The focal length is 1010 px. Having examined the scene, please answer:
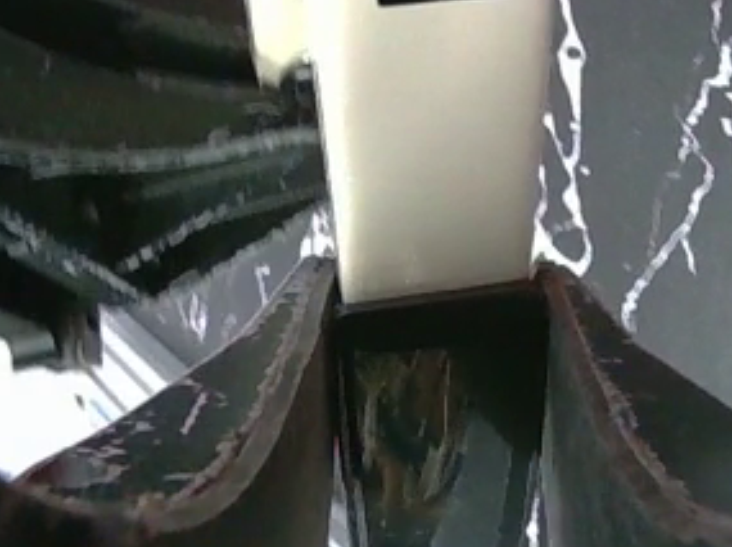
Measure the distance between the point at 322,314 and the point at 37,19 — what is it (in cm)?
9.7

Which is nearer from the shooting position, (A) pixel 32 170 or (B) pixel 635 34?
(A) pixel 32 170

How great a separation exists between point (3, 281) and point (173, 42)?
0.06 m

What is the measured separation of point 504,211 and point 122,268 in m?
0.11

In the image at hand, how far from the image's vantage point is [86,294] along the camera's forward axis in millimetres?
214

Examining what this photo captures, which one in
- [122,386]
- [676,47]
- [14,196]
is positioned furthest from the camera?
[122,386]

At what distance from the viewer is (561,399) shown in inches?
3.65

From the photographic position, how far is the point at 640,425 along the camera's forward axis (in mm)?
85

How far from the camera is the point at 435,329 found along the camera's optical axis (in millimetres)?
123

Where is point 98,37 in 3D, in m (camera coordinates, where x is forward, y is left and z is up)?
(0.189, 0.050, 0.044)

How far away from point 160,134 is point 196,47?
2.4cm

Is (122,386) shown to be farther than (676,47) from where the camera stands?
Yes

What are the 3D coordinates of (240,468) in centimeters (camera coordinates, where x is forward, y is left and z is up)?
(7.8, 0.9, -1.4)

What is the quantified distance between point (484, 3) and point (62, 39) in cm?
11.2

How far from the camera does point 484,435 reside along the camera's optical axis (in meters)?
0.13

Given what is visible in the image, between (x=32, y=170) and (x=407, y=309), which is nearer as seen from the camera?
(x=407, y=309)

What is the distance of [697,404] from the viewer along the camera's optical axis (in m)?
0.09

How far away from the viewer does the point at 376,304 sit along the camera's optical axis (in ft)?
0.40

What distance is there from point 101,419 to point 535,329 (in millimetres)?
638

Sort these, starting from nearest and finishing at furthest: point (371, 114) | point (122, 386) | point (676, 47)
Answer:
point (371, 114)
point (676, 47)
point (122, 386)

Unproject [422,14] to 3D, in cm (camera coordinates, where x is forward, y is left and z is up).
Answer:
(9.9, -0.6, 2.6)

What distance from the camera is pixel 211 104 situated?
18.8 centimetres

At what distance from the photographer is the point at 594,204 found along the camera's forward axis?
316 mm
